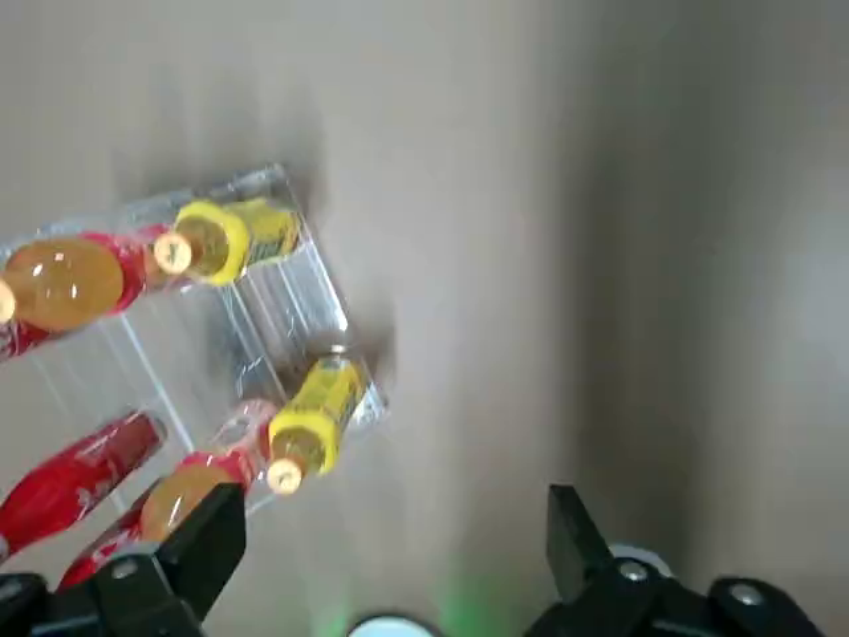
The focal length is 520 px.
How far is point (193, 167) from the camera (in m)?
0.57
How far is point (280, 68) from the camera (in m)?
0.54
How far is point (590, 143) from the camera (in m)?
0.54
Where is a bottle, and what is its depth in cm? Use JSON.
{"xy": [214, 242], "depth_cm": 40.3}
